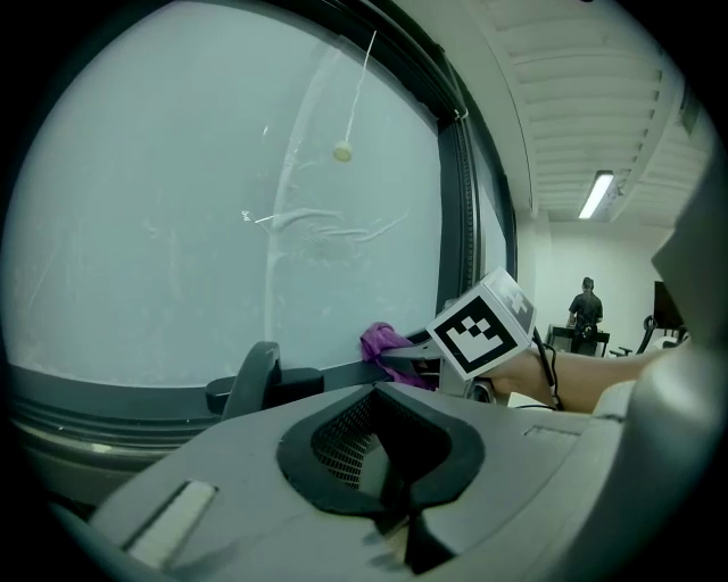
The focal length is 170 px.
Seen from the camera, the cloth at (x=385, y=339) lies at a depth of 24.7 centimeters.
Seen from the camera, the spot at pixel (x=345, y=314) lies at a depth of 24.4 centimeters.
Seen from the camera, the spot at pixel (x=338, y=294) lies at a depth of 23.4 centimeters.
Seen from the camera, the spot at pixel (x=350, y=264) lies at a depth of 24.3 centimeters.
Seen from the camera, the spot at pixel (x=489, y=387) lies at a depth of 15.3 centimeters.
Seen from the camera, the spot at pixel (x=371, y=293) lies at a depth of 27.4 centimeters.
